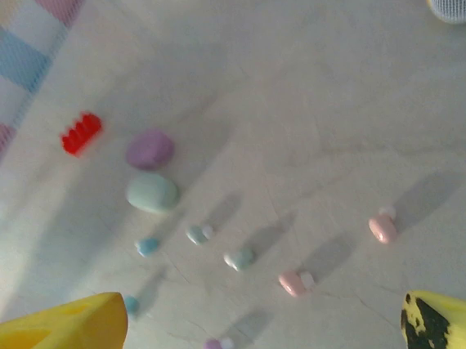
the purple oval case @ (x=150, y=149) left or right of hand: left
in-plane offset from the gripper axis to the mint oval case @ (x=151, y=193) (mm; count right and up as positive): (-116, -84)
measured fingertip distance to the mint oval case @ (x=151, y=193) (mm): 276
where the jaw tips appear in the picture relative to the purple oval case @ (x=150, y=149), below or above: below
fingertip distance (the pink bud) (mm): 163
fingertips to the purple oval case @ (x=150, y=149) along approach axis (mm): 281
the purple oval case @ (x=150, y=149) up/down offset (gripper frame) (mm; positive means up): -50
